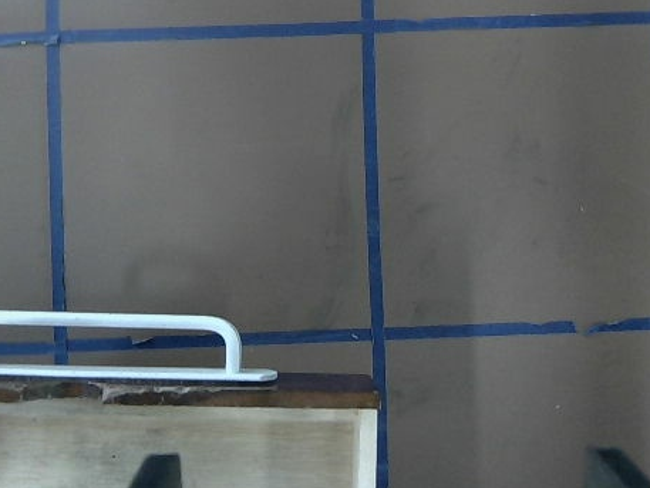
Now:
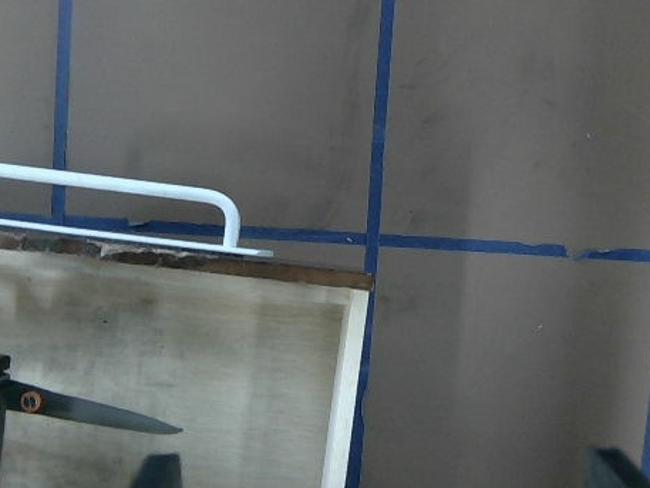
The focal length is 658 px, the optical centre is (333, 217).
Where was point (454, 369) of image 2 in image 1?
[475, 459]
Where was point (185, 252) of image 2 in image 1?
[187, 387]
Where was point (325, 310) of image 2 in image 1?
[335, 424]
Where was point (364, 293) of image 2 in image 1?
[372, 411]
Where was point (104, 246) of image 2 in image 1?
[105, 389]
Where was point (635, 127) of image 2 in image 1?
[627, 196]
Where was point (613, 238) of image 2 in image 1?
[621, 309]
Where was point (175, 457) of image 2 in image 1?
on the gripper
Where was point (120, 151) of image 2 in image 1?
[118, 270]
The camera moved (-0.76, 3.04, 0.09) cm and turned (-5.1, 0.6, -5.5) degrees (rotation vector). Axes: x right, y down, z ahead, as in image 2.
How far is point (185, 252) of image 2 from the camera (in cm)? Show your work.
In image 1: (187, 387)
Lens distortion: small
Without the rotation = (187, 387) rotated by (5.1, -0.6, 5.5) degrees = (170, 311)
Shift in y = 311 - 252 = 59 px
Pixels from centre = 311 - 217 = 94 px
Depth = (focal length * move down - pixels from centre * move ahead) / shift = (658 * 3.04 - 94 * 0.09) / 59 = (2000.32 - 8.46) / 59 = 1991.86 / 59 = 33.8 cm
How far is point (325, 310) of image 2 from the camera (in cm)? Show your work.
In image 1: (335, 424)
Lens distortion: small
Without the rotation = (335, 424) rotated by (5.1, -0.6, 5.5) degrees = (312, 360)
Shift in y = 360 - 310 = 50 px
Pixels from centre = 360 - 217 = 143 px
Depth = (focal length * move down - pixels from centre * move ahead) / shift = (658 * 3.04 - 143 * 0.09) / 50 = (2000.32 - 12.87) / 50 = 1987.45 / 50 = 39.7 cm
